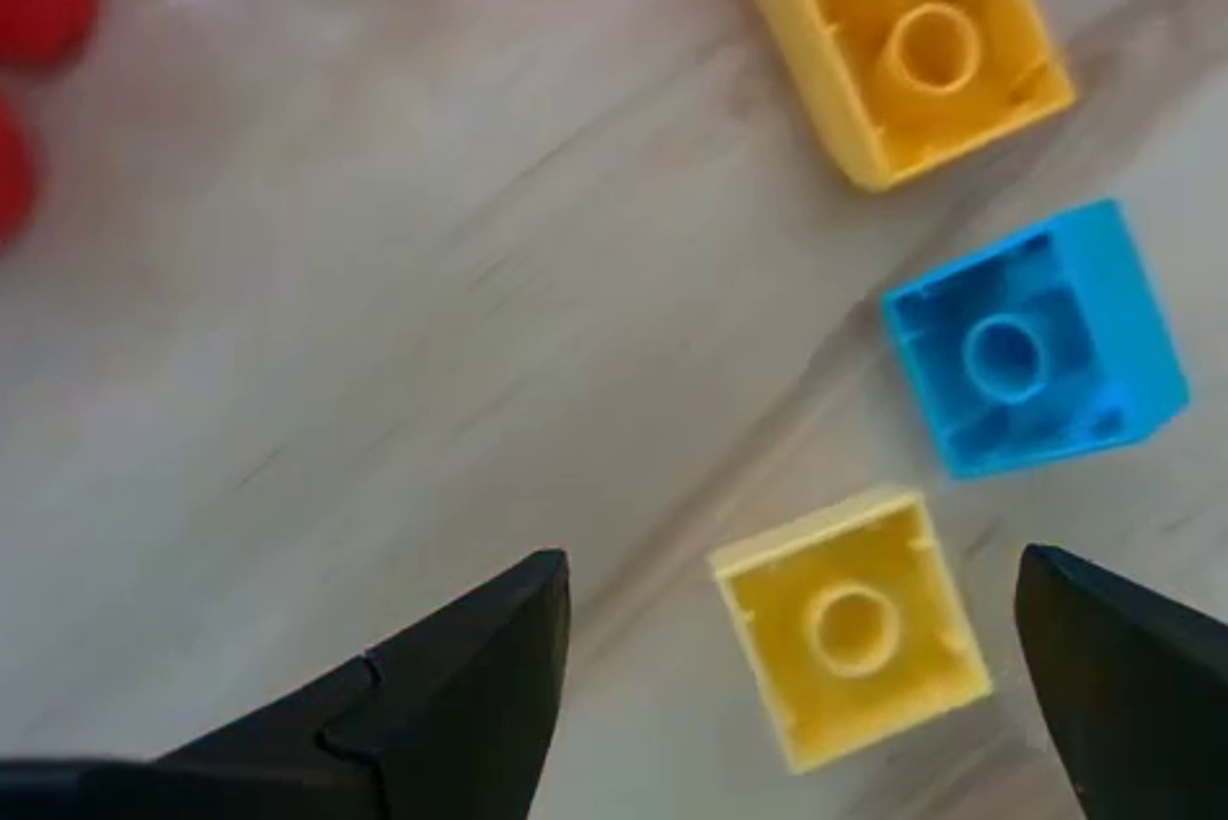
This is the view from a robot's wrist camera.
Quick one: in the image, is the small square yellow plastic brick @ column 862, row 650 down or up from the small blue plastic brick @ column 1030, row 334?
down
At a 2 cm opening, is the small blue plastic brick @ column 1030, row 334 too wide for the gripper fingers?
yes
